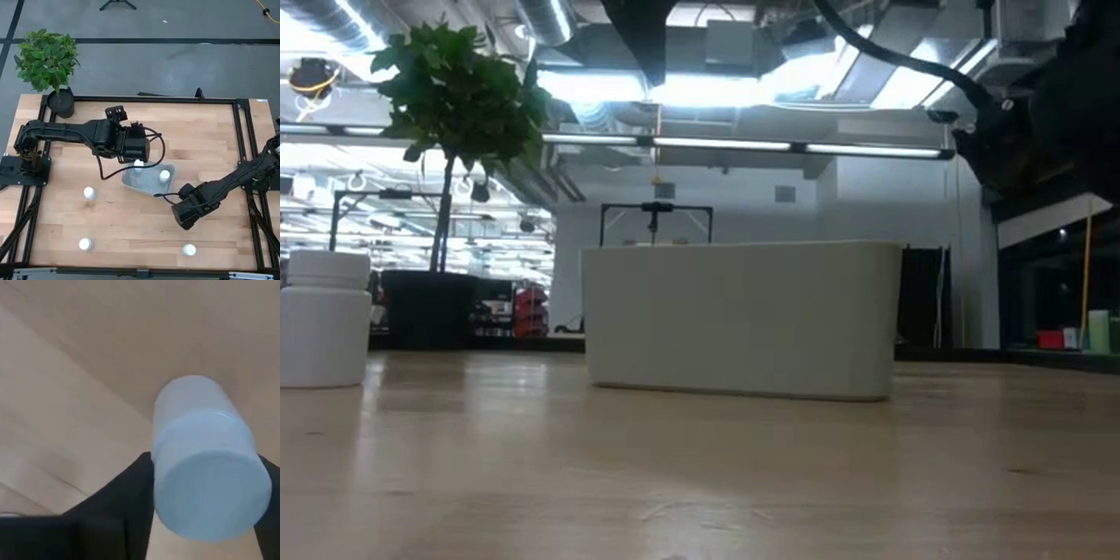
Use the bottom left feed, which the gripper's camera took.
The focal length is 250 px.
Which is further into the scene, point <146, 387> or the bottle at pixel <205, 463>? point <146, 387>
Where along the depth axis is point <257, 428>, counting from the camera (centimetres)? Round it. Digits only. 14
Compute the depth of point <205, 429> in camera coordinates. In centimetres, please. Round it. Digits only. 8
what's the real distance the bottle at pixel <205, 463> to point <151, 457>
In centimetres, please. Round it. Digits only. 3
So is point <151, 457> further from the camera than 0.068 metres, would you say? Yes
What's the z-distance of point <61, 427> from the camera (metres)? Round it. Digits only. 0.15
